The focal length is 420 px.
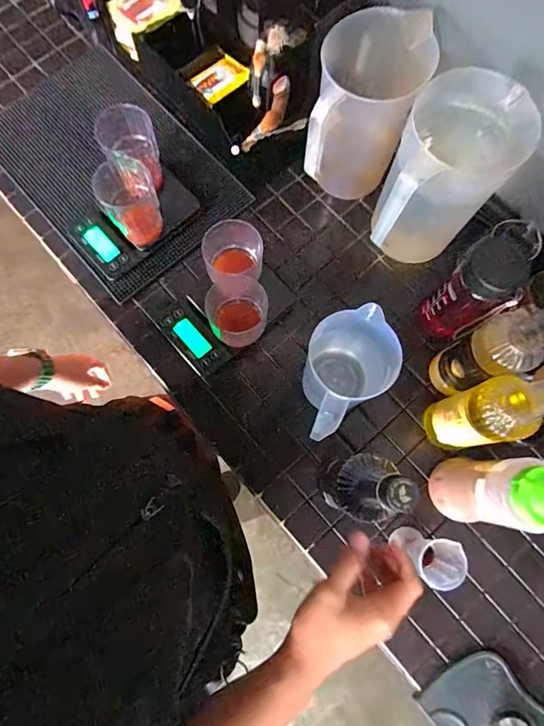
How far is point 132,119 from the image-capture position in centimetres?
64.5

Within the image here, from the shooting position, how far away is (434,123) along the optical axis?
580 mm

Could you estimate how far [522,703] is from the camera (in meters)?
0.548

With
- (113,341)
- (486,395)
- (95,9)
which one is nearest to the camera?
(486,395)

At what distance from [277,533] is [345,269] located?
40.02 inches

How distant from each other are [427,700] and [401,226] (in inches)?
25.59

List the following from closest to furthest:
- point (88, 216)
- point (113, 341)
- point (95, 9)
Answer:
point (88, 216) → point (95, 9) → point (113, 341)

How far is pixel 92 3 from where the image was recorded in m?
0.782

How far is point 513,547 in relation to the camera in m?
0.617

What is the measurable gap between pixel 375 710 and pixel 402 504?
1.396m

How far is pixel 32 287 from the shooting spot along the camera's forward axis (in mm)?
1620

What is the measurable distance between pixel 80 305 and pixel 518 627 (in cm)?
151.9

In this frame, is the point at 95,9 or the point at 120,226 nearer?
the point at 120,226

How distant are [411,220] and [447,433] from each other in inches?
12.16

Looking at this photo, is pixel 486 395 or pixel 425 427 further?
pixel 425 427

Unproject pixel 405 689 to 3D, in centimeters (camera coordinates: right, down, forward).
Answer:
(41.6, 101.7, 130.4)

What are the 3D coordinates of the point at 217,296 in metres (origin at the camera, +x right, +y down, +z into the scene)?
(-0.077, -0.094, 0.599)

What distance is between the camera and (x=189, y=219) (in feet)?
2.289

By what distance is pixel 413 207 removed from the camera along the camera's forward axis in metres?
0.601

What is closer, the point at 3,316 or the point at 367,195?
the point at 367,195

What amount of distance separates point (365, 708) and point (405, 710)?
0.124 meters

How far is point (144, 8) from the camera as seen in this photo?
2.374 ft

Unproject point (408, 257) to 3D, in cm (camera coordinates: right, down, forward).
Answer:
(22.3, -17.3, 70.1)
